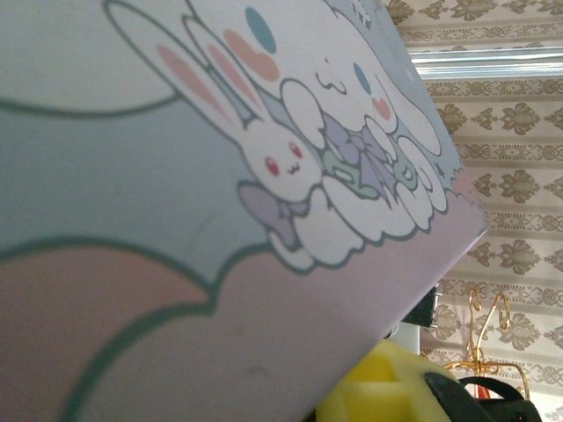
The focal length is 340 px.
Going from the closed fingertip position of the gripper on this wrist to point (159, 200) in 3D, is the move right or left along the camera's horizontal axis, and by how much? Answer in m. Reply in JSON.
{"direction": "left", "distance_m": 0.019}

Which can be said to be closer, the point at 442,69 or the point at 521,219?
the point at 521,219

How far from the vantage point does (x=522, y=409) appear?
0.214 meters

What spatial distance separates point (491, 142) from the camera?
705 millimetres

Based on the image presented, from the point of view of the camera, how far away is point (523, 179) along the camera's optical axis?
0.681 meters

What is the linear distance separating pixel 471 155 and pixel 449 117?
94mm

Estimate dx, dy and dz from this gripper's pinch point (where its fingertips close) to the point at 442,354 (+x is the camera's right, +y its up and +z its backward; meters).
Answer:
(0.308, -0.246, -0.571)

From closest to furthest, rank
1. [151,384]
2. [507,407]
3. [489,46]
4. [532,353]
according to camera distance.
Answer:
[151,384] < [507,407] < [532,353] < [489,46]

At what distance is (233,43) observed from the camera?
6.7 cm

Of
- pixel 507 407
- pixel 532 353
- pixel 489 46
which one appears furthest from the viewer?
pixel 489 46

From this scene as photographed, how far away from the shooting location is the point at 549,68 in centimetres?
68.9

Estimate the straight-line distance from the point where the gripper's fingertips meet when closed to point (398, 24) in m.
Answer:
0.719

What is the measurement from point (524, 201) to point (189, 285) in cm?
79.9

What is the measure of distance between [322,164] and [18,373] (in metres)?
0.057

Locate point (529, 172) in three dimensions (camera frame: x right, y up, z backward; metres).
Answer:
(0.491, 0.078, -0.681)

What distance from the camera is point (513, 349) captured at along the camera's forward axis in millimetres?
641

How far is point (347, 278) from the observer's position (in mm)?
64

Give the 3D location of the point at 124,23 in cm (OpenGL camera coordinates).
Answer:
(-2.4, 2.8, -5.1)

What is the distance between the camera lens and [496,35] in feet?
2.155

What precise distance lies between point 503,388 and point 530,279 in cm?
53.2

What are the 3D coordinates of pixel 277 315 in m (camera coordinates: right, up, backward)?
(-0.001, -0.016, -0.051)

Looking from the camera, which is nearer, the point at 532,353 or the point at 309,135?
the point at 309,135

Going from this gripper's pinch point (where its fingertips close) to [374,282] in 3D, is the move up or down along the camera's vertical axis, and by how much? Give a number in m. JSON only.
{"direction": "up", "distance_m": 0.020}

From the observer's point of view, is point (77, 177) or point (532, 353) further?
point (532, 353)

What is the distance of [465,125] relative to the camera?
72.2 centimetres

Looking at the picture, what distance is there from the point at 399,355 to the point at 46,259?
64 millimetres

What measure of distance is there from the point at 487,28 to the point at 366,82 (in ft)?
2.348
